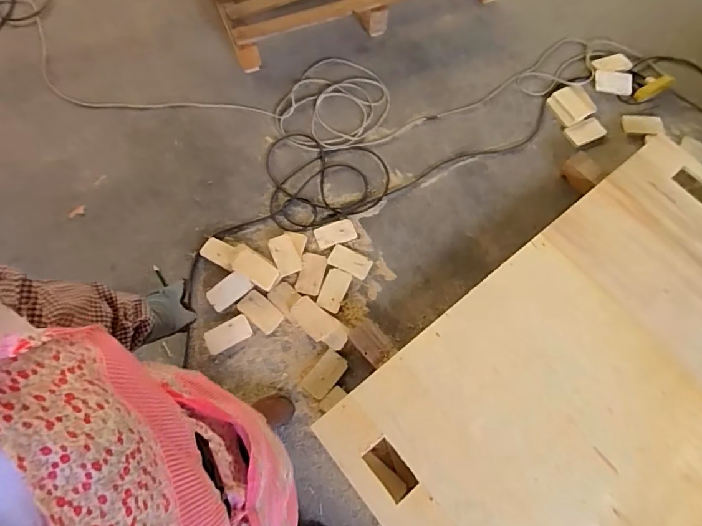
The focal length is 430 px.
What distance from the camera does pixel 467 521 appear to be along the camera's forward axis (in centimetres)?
106.3

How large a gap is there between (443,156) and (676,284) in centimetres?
84.4

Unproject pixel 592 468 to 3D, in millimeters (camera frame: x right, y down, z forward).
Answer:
(621, 529, 1108)

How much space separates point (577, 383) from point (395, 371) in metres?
0.526

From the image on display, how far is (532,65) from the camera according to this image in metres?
1.771

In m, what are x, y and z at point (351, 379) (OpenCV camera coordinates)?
(0.001, 0.348, 1.283)

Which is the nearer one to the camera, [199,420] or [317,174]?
[199,420]

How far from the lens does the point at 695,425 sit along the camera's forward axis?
1.167 m

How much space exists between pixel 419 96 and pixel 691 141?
39.41 inches

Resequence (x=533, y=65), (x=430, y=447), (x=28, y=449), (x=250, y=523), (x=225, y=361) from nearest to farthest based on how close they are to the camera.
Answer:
1. (x=28, y=449)
2. (x=250, y=523)
3. (x=430, y=447)
4. (x=225, y=361)
5. (x=533, y=65)

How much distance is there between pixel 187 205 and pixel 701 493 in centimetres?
170.8

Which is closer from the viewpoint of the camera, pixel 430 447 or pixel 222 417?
pixel 222 417

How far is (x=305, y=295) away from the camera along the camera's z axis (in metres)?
1.361

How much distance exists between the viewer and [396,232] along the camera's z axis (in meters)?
1.499

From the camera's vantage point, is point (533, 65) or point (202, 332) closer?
point (202, 332)

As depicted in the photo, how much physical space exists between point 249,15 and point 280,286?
40.72 inches

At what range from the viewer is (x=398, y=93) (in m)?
1.677

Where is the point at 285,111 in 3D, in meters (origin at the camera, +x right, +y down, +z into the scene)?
(-0.247, -0.576, 1.637)

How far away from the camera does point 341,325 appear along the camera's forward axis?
133.5 centimetres

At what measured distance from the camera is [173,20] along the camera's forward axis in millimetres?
1789

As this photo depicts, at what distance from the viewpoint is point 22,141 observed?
1.517 m

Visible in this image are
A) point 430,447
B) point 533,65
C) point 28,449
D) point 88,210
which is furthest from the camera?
point 533,65

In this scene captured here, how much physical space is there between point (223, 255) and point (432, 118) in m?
0.944
